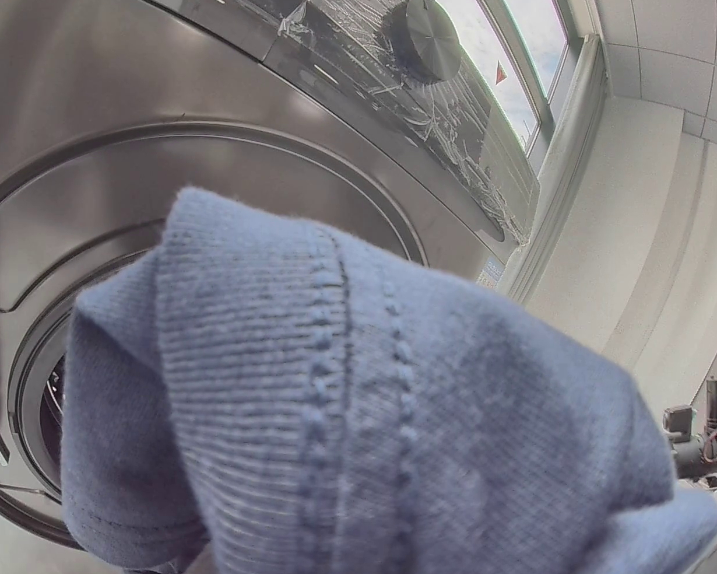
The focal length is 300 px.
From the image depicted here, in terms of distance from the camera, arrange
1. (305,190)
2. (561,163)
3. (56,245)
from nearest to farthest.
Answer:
(56,245) → (305,190) → (561,163)

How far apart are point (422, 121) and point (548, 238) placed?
91.35 inches

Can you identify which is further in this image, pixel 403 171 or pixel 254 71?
pixel 403 171

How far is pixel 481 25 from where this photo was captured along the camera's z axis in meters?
1.18

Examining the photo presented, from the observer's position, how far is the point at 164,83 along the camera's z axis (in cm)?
10.4

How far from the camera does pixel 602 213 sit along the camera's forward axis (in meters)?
2.02

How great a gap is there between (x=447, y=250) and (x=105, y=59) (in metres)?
0.28

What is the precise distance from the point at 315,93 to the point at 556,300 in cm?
259.6

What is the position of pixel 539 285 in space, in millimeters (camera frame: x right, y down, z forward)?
(1471, -8, 2289)

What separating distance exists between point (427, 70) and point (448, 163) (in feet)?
0.24

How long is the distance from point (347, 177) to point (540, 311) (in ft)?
8.35

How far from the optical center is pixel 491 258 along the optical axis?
347mm

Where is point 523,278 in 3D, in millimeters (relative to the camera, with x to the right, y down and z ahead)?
(1138, -55, 1976)

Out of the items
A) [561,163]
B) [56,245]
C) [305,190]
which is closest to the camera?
[56,245]

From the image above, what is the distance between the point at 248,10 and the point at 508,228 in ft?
1.05

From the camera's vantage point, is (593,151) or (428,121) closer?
(428,121)

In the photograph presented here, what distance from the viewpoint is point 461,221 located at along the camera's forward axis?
0.902ft

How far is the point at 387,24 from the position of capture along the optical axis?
0.14 meters

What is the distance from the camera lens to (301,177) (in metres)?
0.17

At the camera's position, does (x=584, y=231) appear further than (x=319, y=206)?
Yes

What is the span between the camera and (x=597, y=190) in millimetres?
2053

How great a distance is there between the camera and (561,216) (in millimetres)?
2064

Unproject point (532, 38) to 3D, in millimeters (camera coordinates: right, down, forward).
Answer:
(1136, -1540, 1428)
